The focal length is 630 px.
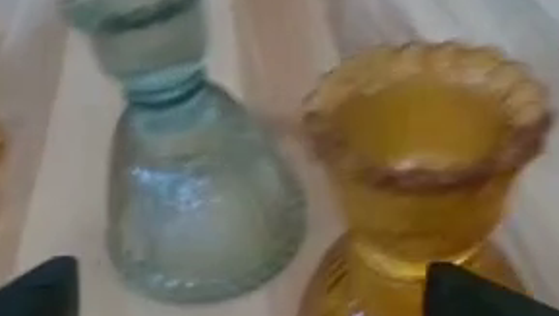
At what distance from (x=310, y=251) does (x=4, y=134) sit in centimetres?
15.2

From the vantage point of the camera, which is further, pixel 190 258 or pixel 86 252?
pixel 86 252

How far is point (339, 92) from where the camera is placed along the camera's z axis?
0.359ft

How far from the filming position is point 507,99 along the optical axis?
102 mm

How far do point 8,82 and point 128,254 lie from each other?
15.2 centimetres

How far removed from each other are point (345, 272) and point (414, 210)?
3.6 centimetres

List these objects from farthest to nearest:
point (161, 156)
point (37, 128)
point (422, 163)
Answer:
1. point (37, 128)
2. point (161, 156)
3. point (422, 163)

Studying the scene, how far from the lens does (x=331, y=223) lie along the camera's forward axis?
206 millimetres

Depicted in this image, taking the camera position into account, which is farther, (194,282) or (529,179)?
(529,179)

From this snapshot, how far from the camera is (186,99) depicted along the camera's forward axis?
171 mm

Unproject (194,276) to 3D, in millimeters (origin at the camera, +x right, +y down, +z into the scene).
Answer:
(-26, 36, 188)

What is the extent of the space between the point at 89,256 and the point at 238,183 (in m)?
0.062

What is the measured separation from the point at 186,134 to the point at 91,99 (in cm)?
11.9

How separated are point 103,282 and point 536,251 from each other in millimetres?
130

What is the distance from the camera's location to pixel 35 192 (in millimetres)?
235

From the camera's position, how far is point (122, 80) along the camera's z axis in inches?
6.37

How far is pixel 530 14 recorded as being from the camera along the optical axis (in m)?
0.278

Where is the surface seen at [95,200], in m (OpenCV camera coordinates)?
(-0.068, 0.016, 0.227)

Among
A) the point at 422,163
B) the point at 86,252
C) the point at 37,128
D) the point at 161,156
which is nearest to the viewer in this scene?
the point at 422,163

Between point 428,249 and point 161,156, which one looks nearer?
point 428,249

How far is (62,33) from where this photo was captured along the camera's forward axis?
32.7cm

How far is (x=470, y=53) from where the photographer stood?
110 mm

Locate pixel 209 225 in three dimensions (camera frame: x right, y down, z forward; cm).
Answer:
(-2.1, 2.0, 18.3)
